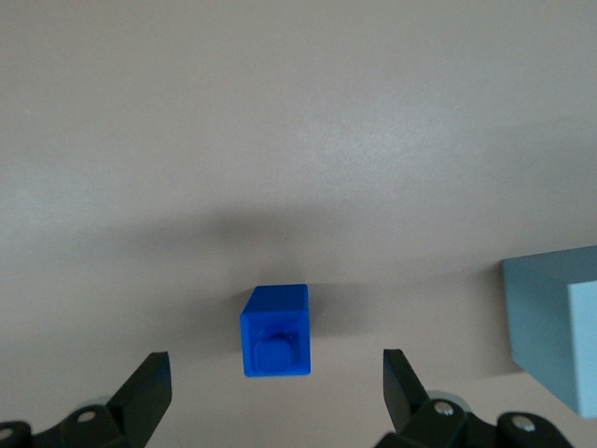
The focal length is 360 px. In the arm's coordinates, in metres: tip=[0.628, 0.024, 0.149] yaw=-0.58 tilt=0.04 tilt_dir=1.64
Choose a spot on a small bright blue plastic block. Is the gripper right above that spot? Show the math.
Small bright blue plastic block: at (274, 316)
Spot straight below the gripper: (296, 269)
Gap right in the image: about -0.012 m
Gap up in the image: about -0.018 m
Image right, in the arm's axes = (cos(yaw), sin(yaw)) = (cos(-0.58), sin(-0.58)) = (0.836, -0.548)
Image up, in the arm's axes = (-sin(yaw), cos(yaw)) = (0.548, 0.836)
Move = gap right * image right + gap up * image up = -0.012 * (0.836, -0.548) + (-0.018) * (0.548, 0.836) = (-0.020, -0.008) m
New position = tip + move = (0.628, 0.024) + (-0.020, -0.008) = (0.608, 0.016) m
Length of the move = sqrt((-0.020)^2 + (-0.008)^2) = 0.022 m
Lined up (within 0.02 m)? 0.022 >= 0.02, so no
